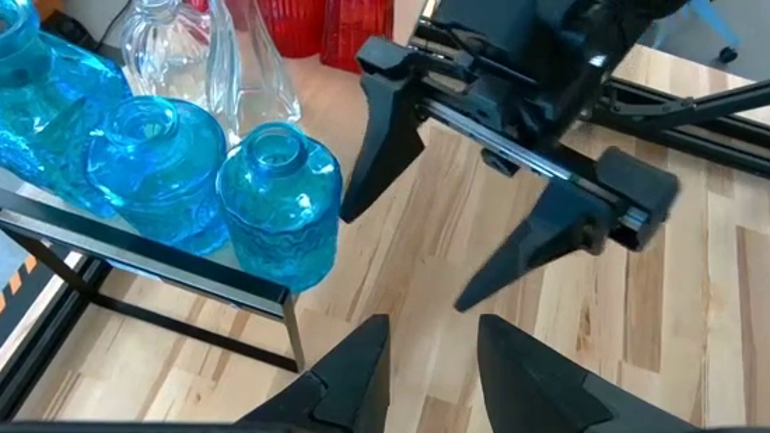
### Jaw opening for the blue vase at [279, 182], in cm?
About 6 cm.

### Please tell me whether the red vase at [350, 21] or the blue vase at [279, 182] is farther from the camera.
The red vase.

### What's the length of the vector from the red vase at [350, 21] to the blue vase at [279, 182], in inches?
About 7 in.

